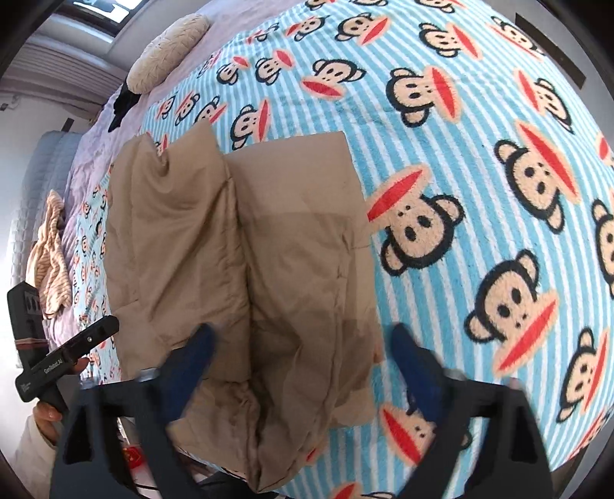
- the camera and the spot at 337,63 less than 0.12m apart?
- No
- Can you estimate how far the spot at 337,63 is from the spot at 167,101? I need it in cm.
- 44.7cm
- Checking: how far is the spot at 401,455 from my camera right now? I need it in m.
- 0.135m
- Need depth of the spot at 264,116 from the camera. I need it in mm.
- 260mm
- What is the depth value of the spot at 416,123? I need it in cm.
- 15.9cm
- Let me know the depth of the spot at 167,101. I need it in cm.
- 40.8cm
